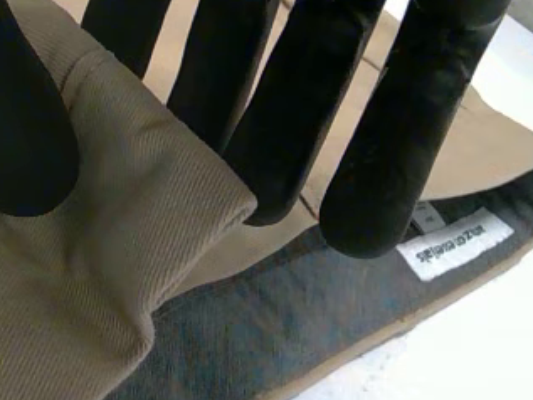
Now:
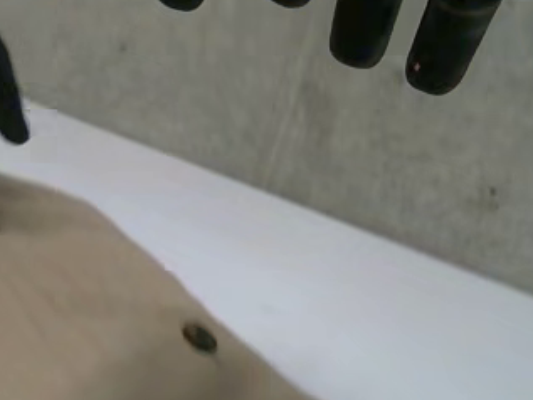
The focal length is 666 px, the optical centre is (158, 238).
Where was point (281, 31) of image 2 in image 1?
out of view
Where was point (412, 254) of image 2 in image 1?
[512, 20]
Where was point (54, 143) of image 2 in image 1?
out of view
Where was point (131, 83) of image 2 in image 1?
out of view
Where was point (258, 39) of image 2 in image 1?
out of view
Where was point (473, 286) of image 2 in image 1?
out of view
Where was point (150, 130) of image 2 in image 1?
out of view
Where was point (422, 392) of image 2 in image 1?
[505, 110]
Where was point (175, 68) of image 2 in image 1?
out of view
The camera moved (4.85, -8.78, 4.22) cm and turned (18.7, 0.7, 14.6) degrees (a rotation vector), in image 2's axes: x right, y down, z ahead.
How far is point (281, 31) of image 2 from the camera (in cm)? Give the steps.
Same point in image 1: out of view, so can't triangulate
Depth: about 66.5 cm
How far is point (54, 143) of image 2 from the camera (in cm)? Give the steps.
Same point in image 1: out of view, so can't triangulate
Depth: about 71.7 cm
